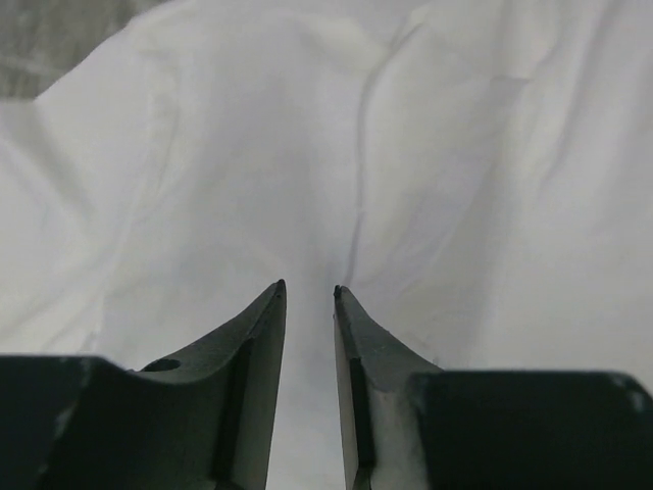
- the cloth seen at [441, 157] lateral position vs fingertips: Right: 0.071 m
- remaining end effector advance to the cloth seen at [441, 157]: 0.105 m
